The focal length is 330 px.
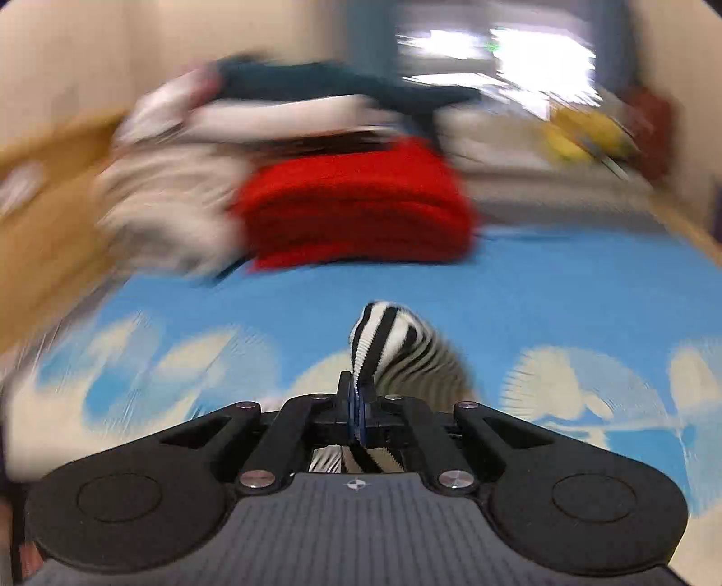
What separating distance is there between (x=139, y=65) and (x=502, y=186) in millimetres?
1665

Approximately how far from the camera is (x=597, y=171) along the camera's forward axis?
0.966m

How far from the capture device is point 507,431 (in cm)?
7.6

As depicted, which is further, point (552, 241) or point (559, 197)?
point (559, 197)

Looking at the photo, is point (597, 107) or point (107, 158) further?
point (597, 107)

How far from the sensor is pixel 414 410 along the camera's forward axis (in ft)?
0.299

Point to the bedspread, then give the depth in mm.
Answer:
(541, 293), 620 mm

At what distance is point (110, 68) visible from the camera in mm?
880

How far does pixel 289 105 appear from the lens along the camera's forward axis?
0.763 metres

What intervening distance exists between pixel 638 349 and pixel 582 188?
853mm

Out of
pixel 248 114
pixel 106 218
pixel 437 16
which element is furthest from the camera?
pixel 437 16

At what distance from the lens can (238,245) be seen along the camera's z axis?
34.37 inches

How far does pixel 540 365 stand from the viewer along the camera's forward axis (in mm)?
465

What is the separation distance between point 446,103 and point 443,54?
131.2 centimetres

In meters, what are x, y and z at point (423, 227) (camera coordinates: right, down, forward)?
(0.150, -0.160, 0.722)

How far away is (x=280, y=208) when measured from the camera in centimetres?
74.9

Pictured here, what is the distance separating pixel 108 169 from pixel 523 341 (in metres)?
1.276

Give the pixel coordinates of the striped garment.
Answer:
(387, 333)

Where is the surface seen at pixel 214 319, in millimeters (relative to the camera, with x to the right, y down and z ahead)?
(-315, 44, 707)
